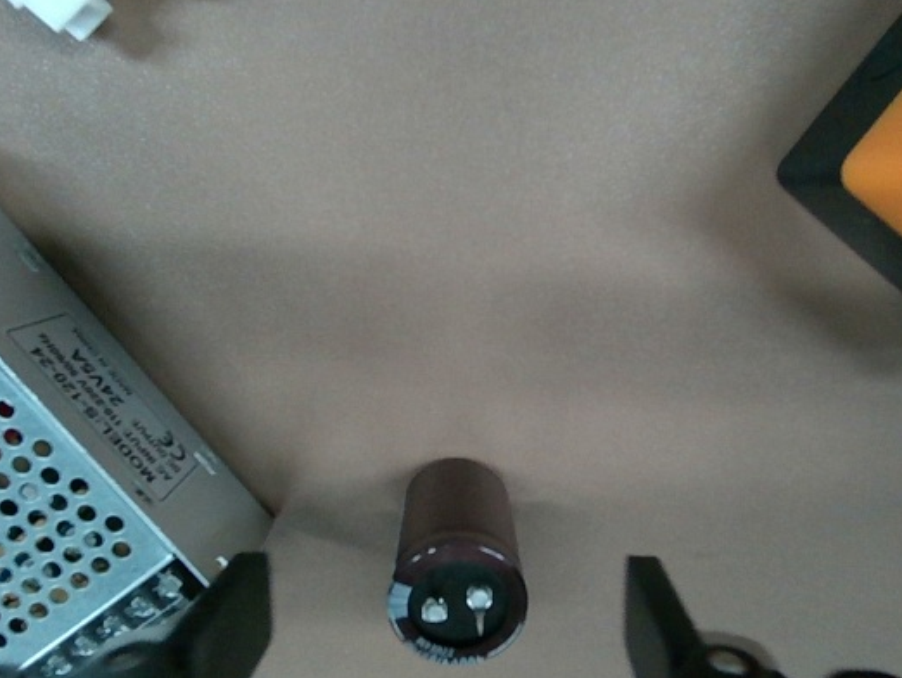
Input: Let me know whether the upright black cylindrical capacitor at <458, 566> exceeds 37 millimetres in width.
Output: No
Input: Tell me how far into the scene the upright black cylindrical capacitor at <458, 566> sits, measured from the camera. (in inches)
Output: Approx. 5.5 inches
